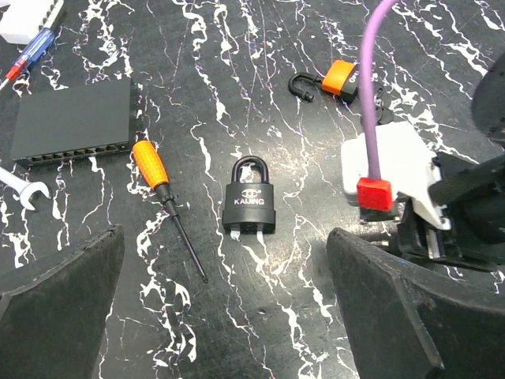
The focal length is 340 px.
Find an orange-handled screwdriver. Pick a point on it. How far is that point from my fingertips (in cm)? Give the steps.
Where the fingertips would meet: at (224, 233), depth ~ 14.9 cm
Orange-handled screwdriver: at (148, 161), depth ~ 39.8 cm
Forward = object depth - fingertip depth = 39.8 - 14.9 = 24.9 cm
Right of the fingertips ~ -9.2 cm
Down from the fingertips ~ -5.4 cm
Distance = sqrt(forward**2 + right**2 + down**2) = sqrt(24.9**2 + (-9.2)**2 + (-5.4)**2) = 27.1 cm
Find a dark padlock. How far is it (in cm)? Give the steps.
Location: (248, 213)
Edge pixels: (226, 193), (273, 194)
Span in pixels = sqrt((273 - 226)**2 + (194 - 193)**2) = 47 px
Actual span ~ 5.1 cm
Depth = focal length * actual span / span in pixels = 340 * 5.1 / 47 = 36.9 cm
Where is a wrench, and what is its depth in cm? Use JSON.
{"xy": [25, 189], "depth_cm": 43.0}
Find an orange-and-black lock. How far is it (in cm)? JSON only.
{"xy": [339, 82], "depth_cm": 40.8}
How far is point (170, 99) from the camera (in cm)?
45.9
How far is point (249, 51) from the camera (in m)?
0.472
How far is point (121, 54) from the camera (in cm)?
50.4
